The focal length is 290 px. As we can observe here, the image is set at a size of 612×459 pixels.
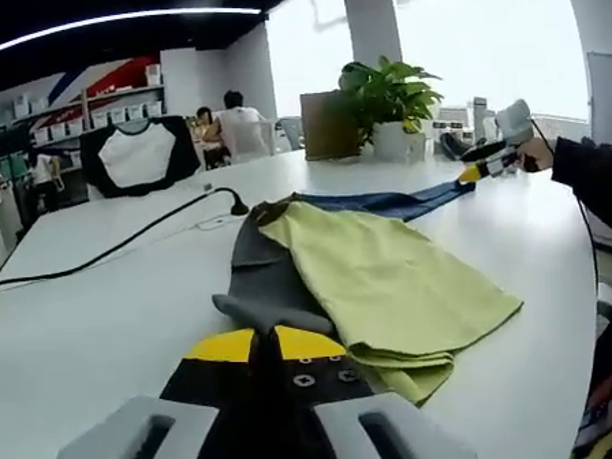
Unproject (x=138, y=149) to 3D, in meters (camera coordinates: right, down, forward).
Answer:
(-0.644, -0.302, 0.946)

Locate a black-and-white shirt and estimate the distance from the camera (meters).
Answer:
(138, 156), 0.944 meters

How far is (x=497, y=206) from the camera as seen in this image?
467mm

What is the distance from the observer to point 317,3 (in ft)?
9.11

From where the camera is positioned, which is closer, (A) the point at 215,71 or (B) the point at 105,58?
(B) the point at 105,58

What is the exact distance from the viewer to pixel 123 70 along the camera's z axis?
145.66 inches

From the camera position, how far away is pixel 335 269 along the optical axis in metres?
0.32

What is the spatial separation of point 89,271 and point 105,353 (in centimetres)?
21.6

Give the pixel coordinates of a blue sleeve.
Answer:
(395, 202)

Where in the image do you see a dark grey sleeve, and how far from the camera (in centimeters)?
(258,279), 33.2 centimeters

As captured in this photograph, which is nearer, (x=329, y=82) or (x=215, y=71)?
(x=329, y=82)

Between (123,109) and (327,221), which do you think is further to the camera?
(123,109)

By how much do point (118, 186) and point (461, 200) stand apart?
1057 mm

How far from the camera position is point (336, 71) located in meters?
3.03

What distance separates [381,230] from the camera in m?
0.42

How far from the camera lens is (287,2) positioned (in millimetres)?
3085

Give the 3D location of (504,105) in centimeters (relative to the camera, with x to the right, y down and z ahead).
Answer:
(166.9, -92.7, 177.2)

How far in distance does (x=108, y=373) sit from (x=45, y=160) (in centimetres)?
480.9

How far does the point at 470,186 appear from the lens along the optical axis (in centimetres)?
58.2

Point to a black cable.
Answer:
(122,245)

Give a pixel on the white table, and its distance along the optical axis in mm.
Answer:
(81,327), 235 mm

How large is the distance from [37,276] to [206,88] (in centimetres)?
519.3
